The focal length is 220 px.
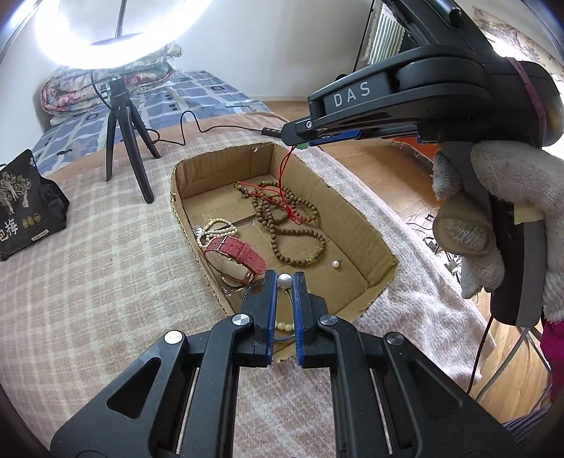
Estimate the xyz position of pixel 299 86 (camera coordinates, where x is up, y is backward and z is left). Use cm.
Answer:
(124.2, -170.5, -15.1)

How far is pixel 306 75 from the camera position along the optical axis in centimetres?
165.5

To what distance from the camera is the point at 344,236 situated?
0.882ft

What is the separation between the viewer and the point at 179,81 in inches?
35.75

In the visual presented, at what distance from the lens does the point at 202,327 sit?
190mm

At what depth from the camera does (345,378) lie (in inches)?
1.87

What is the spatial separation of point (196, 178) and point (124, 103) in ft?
0.56

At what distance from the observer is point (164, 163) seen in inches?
14.13

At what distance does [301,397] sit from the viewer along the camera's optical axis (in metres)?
0.16

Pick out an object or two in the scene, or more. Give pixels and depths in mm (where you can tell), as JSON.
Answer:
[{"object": "loose pearl", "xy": [335, 263], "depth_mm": 252}, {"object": "shallow cardboard box", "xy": [373, 243], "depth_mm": 233}, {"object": "pearl bracelet", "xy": [216, 231]}, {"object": "red-strapped watch", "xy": [234, 252], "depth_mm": 188}, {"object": "white pearl", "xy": [284, 281]}]

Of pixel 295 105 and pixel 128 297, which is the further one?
pixel 295 105

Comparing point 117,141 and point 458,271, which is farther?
point 458,271

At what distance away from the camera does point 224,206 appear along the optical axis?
295 millimetres

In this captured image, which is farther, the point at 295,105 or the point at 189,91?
the point at 295,105

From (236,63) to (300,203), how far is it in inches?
61.91

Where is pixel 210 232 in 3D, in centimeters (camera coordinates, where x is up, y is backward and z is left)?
(-1.3, -25.9, 8.9)

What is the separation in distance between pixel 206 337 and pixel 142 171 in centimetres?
30.8

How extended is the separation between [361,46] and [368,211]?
5.701 feet
